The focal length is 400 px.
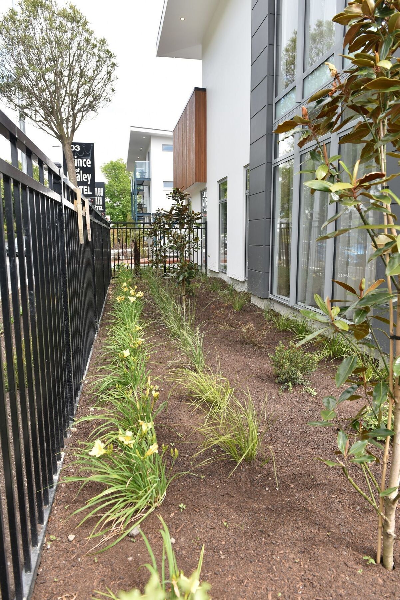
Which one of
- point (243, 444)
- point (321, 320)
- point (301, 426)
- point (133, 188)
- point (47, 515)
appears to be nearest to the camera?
point (321, 320)

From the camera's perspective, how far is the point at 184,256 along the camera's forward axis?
306 inches

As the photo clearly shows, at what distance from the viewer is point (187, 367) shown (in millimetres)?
3908

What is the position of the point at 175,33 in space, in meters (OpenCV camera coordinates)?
(-0.83, -8.87, 13.17)

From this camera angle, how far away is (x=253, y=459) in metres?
2.40

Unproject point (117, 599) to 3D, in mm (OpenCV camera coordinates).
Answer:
(-297, 1073, 1419)

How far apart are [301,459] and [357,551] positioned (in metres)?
0.73

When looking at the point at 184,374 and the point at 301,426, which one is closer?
the point at 301,426

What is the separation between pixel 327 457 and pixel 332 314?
1416 mm

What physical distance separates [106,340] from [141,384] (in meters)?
1.54

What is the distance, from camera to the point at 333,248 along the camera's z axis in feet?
16.1

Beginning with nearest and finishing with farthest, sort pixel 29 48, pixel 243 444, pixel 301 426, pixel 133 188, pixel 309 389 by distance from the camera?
1. pixel 243 444
2. pixel 301 426
3. pixel 309 389
4. pixel 29 48
5. pixel 133 188

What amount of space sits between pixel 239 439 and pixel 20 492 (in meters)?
1.32

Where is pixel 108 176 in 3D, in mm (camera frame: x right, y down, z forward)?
(-13868, -18752, 60062)

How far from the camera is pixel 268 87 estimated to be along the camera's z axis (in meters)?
6.80

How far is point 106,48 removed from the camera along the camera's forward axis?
13461 mm

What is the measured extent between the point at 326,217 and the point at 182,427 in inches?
136

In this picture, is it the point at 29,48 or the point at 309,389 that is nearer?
the point at 309,389

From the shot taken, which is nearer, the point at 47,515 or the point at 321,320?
the point at 321,320

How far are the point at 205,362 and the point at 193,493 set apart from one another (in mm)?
2081

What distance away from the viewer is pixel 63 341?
273cm

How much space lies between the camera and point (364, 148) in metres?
1.61

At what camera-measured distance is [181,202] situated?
7648 millimetres
